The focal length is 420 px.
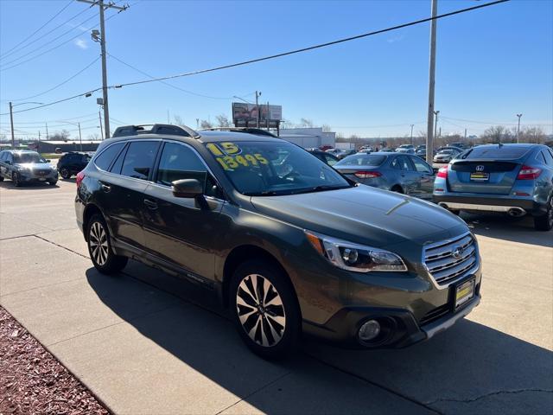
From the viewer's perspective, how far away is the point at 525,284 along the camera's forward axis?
5016 millimetres

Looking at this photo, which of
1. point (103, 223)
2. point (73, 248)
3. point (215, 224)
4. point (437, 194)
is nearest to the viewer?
point (215, 224)

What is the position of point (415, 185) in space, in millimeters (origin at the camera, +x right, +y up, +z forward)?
(3314, 527, 10055)

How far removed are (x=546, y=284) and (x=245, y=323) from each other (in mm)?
3823

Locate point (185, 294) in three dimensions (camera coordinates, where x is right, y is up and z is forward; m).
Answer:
(-1.02, -0.97, 4.72)

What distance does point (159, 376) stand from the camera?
306 cm

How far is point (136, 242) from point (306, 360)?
2.31 metres

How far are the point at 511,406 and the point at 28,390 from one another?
3256 millimetres

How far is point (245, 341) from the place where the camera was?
3.38 m

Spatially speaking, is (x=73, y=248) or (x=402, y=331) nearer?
(x=402, y=331)

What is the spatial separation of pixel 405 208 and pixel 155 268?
2555 mm

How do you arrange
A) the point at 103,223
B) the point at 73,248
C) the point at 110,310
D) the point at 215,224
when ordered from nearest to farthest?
the point at 215,224
the point at 110,310
the point at 103,223
the point at 73,248

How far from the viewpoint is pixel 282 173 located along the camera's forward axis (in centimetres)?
407

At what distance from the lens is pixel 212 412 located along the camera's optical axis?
2.64 meters

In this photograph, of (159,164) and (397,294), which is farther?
(159,164)

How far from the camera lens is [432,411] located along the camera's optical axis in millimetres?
2656

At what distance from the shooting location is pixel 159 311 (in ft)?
13.9

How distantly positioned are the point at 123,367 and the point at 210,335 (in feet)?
2.56

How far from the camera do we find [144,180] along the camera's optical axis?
4477 mm

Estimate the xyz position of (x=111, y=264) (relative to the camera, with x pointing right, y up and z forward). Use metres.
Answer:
(-2.02, -0.70, 5.17)

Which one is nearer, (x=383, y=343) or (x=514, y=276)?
(x=383, y=343)

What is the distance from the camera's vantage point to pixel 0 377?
3107 millimetres

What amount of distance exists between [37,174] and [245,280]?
20.1 metres
